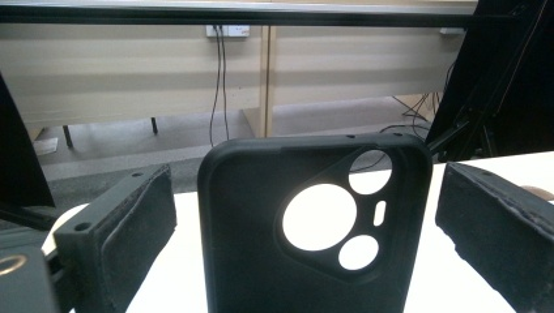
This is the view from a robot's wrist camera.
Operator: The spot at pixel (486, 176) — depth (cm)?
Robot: 8.1
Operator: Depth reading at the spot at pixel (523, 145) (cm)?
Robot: 124.9
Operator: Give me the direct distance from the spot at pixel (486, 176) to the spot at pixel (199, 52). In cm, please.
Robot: 124.1
